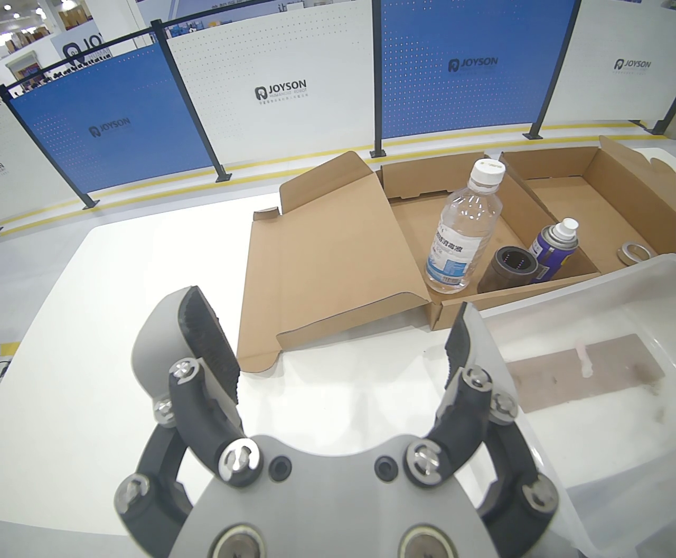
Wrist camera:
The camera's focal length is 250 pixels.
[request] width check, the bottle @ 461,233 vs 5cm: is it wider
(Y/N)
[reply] Y.
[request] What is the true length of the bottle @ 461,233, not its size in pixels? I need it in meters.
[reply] I'd say 0.182m.
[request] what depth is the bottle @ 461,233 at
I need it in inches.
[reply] I'd estimate 11.4in.
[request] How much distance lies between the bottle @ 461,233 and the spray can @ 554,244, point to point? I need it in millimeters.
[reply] Looks like 115mm.
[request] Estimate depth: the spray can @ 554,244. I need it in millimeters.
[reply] Around 289mm.
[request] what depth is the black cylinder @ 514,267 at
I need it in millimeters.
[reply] 327mm from the camera.
